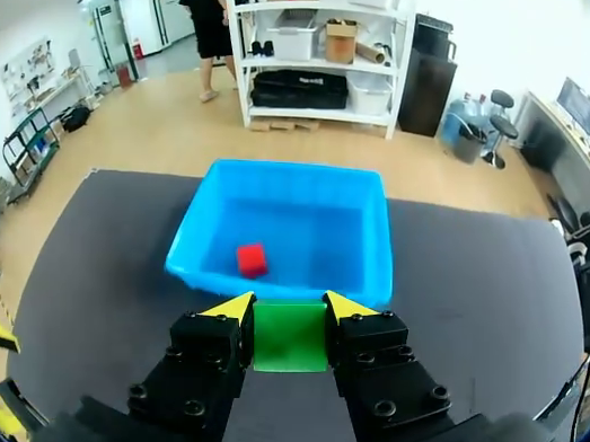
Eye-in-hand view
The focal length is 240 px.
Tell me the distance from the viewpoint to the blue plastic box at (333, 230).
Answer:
roughly 0.32 meters
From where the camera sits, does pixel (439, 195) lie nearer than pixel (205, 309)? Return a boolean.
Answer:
false
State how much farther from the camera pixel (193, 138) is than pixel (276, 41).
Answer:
roughly 0.54 meters
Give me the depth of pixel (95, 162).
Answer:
roughly 1.60 meters
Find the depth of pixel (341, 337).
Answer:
roughly 0.08 meters
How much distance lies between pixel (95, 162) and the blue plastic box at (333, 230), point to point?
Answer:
roughly 2.37 meters
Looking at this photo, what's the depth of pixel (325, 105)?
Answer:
roughly 1.57 meters
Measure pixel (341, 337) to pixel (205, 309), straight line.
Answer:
roughly 0.24 meters
